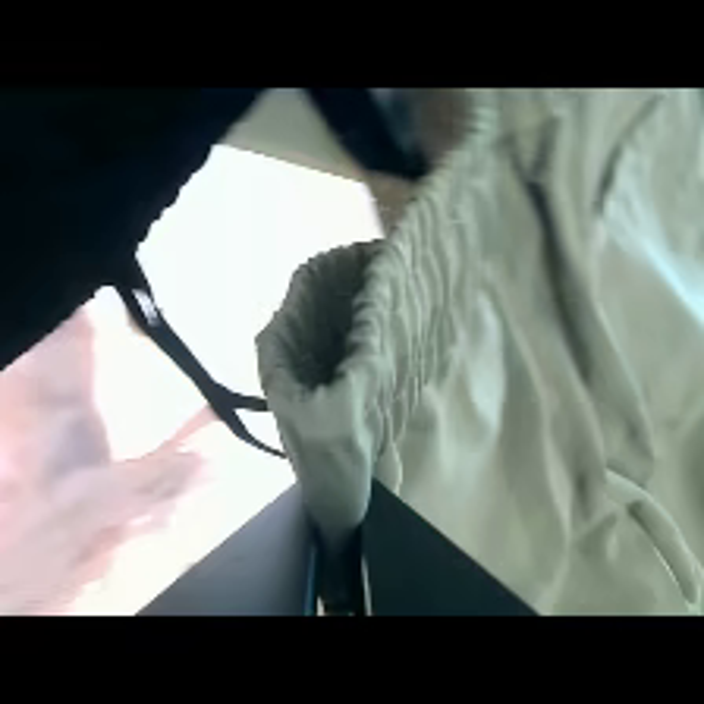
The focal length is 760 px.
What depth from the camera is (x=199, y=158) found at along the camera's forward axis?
22.7 cm

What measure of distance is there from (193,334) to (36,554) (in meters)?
0.08

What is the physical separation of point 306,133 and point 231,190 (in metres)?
0.03

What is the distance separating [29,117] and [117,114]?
0.02 m

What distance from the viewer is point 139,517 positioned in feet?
0.76

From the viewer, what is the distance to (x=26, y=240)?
0.641 ft

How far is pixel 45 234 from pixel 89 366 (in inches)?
1.54

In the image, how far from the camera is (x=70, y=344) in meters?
0.21

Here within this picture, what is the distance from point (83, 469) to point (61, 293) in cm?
5.1

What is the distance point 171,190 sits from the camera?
223 mm

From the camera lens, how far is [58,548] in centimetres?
21.6

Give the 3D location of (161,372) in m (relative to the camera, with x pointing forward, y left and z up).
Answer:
(0.230, 0.051, -0.003)

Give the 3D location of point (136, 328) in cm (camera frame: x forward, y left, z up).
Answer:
(22.3, 5.6, 1.1)

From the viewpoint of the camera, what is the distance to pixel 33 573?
0.21 metres

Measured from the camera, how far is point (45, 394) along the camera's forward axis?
0.21 metres

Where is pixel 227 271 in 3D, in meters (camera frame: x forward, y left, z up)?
(0.240, 0.032, 0.029)

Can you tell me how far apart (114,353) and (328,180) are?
0.10m

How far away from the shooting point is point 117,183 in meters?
0.21
